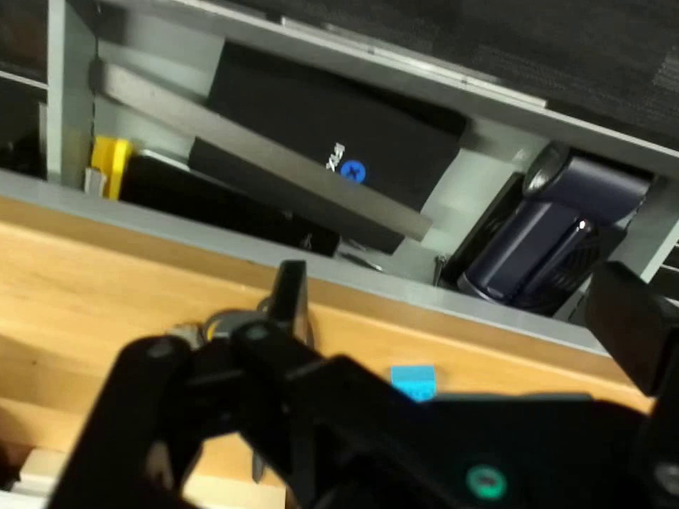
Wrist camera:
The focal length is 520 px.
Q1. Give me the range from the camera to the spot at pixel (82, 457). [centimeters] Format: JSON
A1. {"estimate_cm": 8.0}

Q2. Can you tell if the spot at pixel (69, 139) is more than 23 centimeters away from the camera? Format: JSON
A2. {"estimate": true}

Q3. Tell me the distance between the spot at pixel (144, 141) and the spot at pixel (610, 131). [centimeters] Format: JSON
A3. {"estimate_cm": 39.6}

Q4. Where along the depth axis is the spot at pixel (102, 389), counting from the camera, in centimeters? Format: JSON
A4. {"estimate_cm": 9.5}

